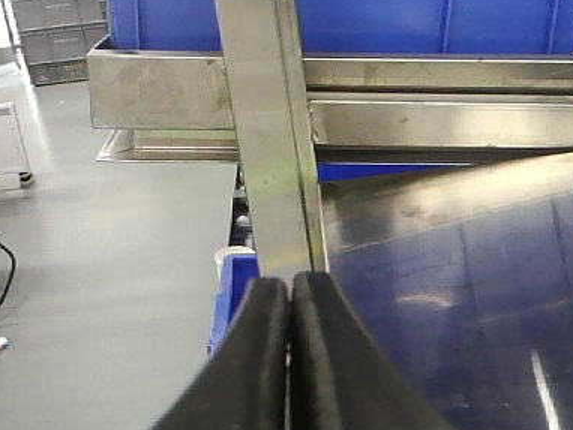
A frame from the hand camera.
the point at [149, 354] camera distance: 1.85 metres
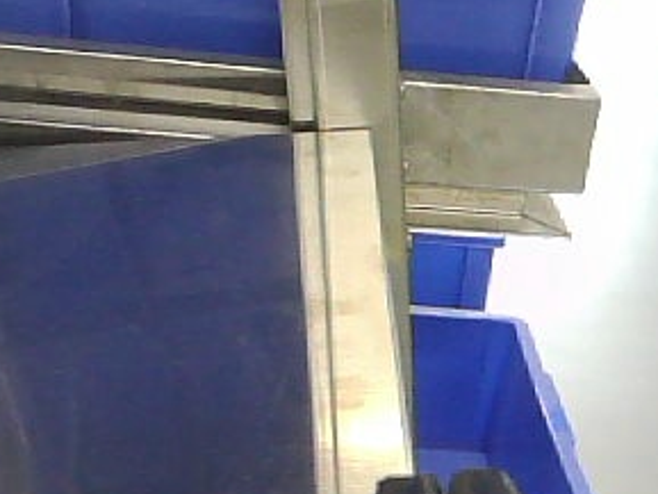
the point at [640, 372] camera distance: 1.76 metres
